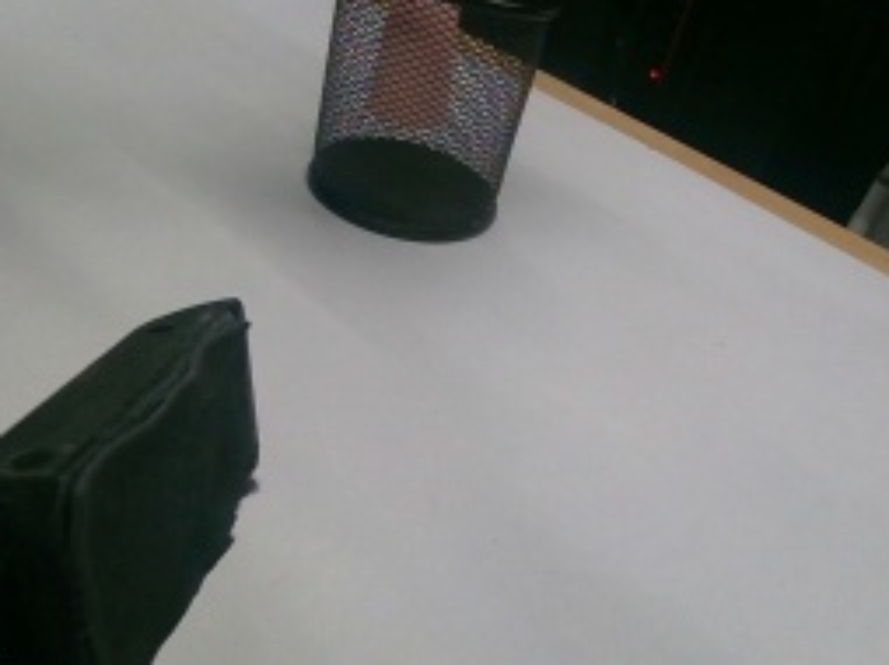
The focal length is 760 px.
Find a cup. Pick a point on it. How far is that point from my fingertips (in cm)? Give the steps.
Where the fingertips would meet: at (576, 342), depth ≈ 11.2 cm
Cup: at (432, 47), depth ≈ 26.5 cm
Forward = object depth − fingertip depth = 26.5 − 11.2 = 15.3 cm
Right of the fingertips ≈ -3.8 cm
Down from the fingertips ≈ -9.2 cm
Distance = √(forward² + right² + down²) = √(15.3² + (-3.8)² + (-9.2)²) = 18.3 cm
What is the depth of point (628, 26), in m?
1.729
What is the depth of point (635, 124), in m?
0.578
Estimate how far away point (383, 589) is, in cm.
17.3
